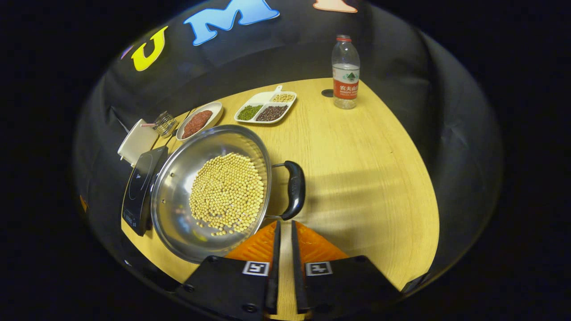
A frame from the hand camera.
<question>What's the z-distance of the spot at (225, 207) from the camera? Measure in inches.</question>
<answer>roughly 9.0 in</answer>
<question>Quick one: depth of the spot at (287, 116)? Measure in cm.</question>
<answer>roughly 34.5 cm</answer>
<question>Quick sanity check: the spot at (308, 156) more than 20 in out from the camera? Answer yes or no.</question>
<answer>no</answer>
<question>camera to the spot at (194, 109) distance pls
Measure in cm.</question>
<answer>roughly 58.2 cm</answer>
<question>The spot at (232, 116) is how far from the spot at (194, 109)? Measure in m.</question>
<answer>roughly 0.370 m</answer>
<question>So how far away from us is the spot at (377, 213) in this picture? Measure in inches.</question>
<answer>roughly 6.7 in</answer>
